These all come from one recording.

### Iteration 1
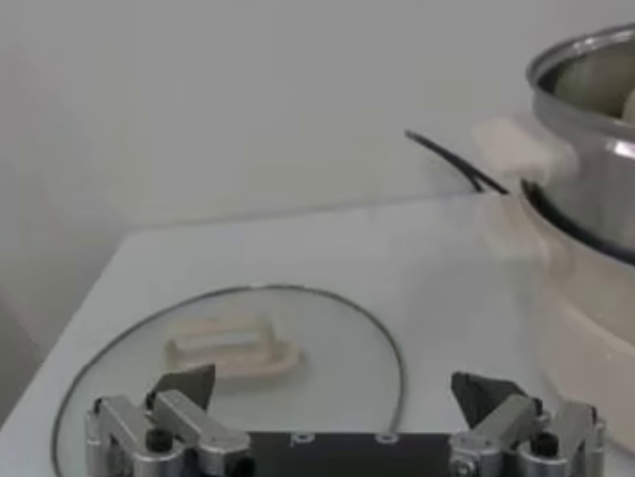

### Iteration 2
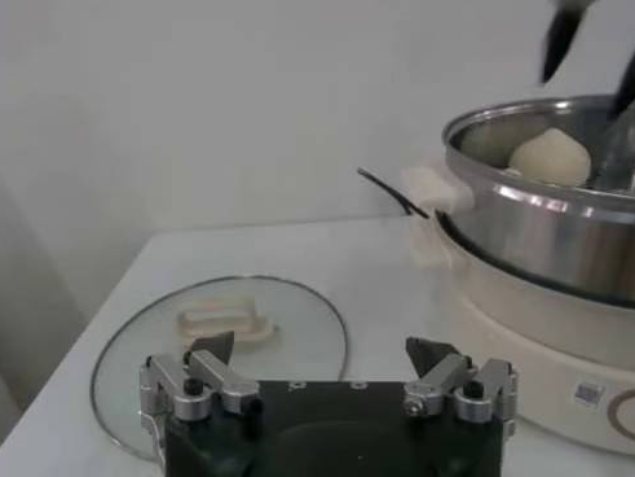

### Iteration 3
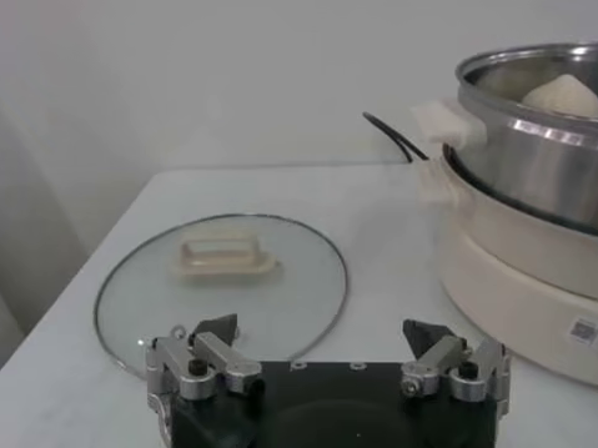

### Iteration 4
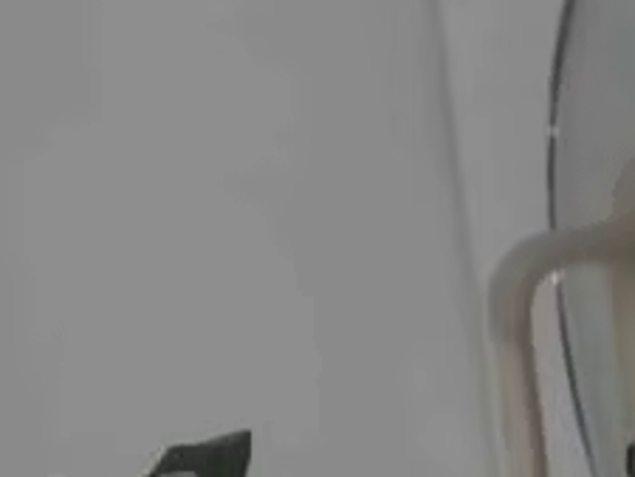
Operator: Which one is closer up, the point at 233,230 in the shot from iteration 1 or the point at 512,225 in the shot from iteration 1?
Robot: The point at 512,225 in the shot from iteration 1, I think.
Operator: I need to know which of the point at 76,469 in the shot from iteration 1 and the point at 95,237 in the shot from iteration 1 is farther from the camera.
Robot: the point at 95,237 in the shot from iteration 1
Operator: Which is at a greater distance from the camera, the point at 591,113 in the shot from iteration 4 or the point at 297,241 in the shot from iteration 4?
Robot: The point at 297,241 in the shot from iteration 4 is the farther one.
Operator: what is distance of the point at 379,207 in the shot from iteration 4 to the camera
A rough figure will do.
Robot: I'd say 52 cm.
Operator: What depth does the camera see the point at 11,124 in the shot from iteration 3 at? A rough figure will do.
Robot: About 71 cm from the camera.
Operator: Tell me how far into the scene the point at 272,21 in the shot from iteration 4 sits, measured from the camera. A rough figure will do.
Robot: 50 cm, roughly.
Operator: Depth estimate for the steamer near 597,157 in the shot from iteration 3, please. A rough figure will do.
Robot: Close to 24 cm.
